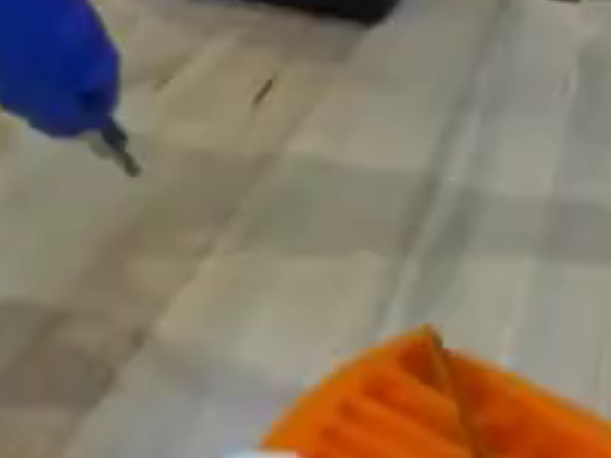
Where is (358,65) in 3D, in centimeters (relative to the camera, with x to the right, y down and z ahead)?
(3.3, -10.7, 75.5)

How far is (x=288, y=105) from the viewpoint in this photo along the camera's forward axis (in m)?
0.687

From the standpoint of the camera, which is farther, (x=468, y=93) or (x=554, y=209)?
(x=468, y=93)

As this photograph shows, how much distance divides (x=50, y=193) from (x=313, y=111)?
0.620 ft

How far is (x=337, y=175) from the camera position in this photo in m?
0.616

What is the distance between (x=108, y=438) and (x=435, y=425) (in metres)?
0.284

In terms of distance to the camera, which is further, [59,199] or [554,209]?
[554,209]

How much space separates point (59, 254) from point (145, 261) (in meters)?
0.041

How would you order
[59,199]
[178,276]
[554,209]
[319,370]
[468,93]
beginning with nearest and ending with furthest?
[319,370] → [178,276] → [59,199] → [554,209] → [468,93]

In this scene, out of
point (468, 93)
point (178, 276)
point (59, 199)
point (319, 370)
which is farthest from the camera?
point (468, 93)

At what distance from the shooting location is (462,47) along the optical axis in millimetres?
802

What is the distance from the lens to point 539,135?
69.1 centimetres

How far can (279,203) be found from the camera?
0.585 metres

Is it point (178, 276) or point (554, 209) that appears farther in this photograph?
point (554, 209)

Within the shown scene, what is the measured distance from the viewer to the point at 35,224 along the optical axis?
21.19 inches

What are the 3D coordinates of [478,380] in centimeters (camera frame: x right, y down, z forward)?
(2.4, 2.1, 15.9)

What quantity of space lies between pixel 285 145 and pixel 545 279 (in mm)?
171

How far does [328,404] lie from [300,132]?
515 millimetres

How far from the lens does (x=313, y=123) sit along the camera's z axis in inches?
26.34

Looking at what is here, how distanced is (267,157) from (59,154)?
0.115 m

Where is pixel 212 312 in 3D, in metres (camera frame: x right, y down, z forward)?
(-0.042, 0.037, 0.491)

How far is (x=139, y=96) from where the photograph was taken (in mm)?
677

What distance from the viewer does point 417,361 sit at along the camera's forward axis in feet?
0.535
